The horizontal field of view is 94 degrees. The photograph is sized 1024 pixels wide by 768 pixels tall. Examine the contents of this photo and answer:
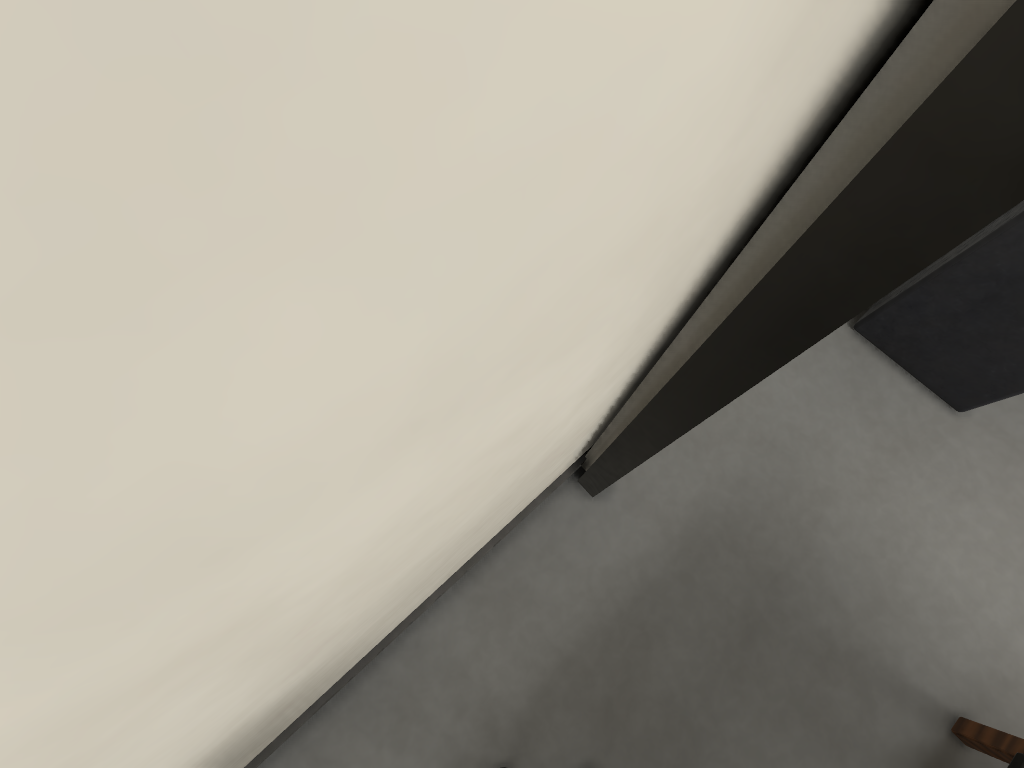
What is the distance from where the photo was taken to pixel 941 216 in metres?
0.315

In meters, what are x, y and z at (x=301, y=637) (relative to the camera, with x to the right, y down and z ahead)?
(-0.199, 0.240, 0.449)

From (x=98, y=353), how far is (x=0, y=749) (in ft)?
0.678

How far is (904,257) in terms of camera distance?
35.0 cm

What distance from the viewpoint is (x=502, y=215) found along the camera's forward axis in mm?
148

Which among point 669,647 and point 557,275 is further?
point 669,647

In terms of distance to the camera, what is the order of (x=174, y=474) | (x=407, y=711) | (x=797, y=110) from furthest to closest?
1. (x=407, y=711)
2. (x=797, y=110)
3. (x=174, y=474)

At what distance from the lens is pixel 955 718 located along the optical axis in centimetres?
149.5

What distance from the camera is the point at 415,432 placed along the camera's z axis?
242 mm

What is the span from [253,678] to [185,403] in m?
0.444

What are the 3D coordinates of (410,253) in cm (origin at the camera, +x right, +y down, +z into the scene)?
(-2.8, -3.6, 13.0)

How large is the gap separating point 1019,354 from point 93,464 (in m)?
2.241

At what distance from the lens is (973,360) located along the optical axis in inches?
65.05

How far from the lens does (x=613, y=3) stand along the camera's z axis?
0.113 m

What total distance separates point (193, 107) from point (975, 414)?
255.4cm

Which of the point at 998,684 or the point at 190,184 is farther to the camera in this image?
the point at 998,684

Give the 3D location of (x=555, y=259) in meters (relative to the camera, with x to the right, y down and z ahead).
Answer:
(0.019, -0.053, 0.203)

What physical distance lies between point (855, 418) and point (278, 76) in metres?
2.225

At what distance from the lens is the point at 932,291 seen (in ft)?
5.280

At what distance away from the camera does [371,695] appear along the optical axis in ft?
4.951

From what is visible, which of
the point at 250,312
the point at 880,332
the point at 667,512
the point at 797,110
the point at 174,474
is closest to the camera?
the point at 250,312

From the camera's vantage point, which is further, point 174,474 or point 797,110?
point 797,110

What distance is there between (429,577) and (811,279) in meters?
0.847
